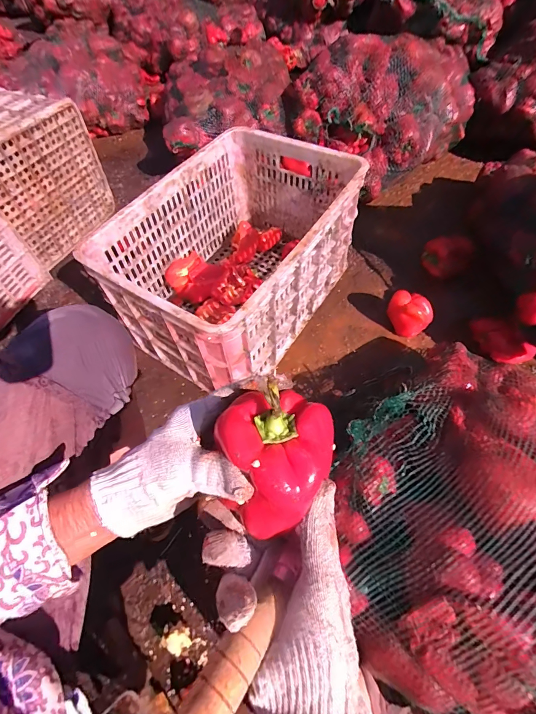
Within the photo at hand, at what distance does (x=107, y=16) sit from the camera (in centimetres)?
152.1

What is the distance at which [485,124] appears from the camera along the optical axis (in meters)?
1.076

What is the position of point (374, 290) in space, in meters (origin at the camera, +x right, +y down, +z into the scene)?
(0.267, -0.173, 0.909)

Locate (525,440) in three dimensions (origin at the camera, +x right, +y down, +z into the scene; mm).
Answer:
(334, 104, 496)

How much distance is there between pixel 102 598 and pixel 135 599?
5.0 cm

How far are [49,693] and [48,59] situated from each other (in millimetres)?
1683

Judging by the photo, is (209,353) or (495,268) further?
(495,268)

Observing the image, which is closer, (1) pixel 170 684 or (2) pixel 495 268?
(1) pixel 170 684

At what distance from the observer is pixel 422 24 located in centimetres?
110.7

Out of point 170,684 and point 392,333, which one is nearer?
point 170,684

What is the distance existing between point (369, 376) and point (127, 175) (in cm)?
107.2

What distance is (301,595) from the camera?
230mm

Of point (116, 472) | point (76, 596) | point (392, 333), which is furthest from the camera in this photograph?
point (392, 333)

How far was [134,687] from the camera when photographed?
54.3cm

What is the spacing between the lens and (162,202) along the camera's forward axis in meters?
0.714

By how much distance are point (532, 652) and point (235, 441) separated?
15.20 inches

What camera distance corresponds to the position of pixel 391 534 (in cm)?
47.7

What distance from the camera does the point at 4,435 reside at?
29.6 centimetres

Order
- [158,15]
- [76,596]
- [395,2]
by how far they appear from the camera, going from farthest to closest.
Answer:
[158,15]
[395,2]
[76,596]

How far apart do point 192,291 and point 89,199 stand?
1.620 feet

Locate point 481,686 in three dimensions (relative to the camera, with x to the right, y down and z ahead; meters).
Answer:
(0.211, 0.324, 0.400)

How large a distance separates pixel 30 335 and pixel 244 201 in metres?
0.777

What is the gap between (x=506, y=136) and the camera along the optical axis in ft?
3.563
